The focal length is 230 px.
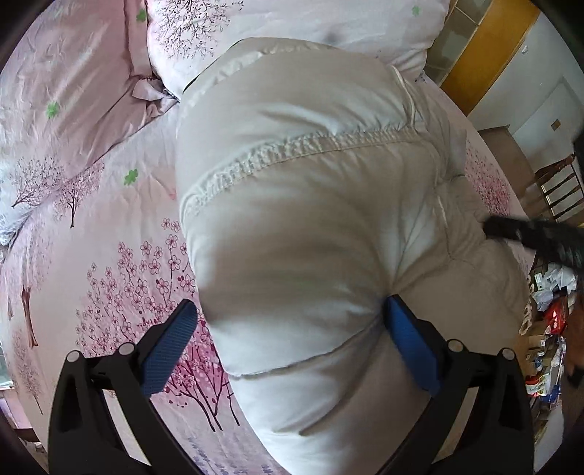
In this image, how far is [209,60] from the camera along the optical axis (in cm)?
19.5

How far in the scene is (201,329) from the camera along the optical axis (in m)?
0.179

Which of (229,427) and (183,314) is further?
(229,427)

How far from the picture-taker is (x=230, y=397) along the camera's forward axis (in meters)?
0.161

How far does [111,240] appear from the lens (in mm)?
191

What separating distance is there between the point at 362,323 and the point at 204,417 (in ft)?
0.592

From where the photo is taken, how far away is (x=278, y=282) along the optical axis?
8.8 centimetres

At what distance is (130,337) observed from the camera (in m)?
0.164

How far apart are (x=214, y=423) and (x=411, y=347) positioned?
0.627 feet

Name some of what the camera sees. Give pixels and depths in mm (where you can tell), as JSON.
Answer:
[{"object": "chair", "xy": [558, 190]}, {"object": "pink floral bed sheet", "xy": [109, 263], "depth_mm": 183}, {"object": "pink duvet", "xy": [69, 73]}]

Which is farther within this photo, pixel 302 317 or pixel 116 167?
pixel 116 167

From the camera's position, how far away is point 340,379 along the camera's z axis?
0.081 metres

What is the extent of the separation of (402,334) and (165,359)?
0.334ft

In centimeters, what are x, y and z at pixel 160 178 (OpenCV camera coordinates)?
(-15.2, -7.0, 22.1)

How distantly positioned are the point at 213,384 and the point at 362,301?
0.161 meters

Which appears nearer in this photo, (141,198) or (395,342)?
(395,342)

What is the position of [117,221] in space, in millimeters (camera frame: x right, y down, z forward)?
(-198, -20, 198)

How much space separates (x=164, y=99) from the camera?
0.243 m
